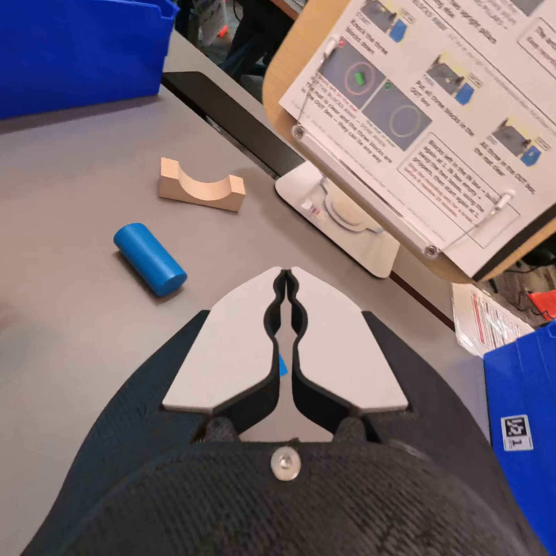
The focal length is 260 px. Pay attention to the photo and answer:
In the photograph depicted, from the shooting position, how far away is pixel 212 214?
30.7cm

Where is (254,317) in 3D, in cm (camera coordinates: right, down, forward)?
(-0.8, 1.5, 9.3)

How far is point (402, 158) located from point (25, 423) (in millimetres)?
370

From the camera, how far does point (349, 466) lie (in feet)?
0.16

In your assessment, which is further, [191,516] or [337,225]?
[337,225]

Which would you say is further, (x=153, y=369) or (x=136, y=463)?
(x=153, y=369)

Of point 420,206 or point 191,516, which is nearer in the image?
point 191,516

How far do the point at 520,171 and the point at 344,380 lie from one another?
0.32 metres

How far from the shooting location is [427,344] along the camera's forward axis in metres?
0.35

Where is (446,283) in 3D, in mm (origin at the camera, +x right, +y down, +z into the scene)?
(315, 11, 465)

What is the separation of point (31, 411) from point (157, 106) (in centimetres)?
38.5

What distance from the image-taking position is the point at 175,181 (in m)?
0.28

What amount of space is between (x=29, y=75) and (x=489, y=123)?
434mm

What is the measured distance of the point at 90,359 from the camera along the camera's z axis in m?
0.18

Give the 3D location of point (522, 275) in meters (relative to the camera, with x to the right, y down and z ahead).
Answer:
(2.750, -0.023, 2.795)

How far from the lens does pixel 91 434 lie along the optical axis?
5.9 centimetres

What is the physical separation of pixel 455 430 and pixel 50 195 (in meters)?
0.32

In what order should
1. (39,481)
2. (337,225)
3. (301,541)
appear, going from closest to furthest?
(301,541) < (39,481) < (337,225)

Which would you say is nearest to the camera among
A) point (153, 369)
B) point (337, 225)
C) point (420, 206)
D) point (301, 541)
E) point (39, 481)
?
point (301, 541)

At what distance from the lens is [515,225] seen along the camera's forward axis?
259 millimetres

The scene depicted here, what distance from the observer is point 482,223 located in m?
0.26

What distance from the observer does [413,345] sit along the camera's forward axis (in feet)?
1.10

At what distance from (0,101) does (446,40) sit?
41.3 cm
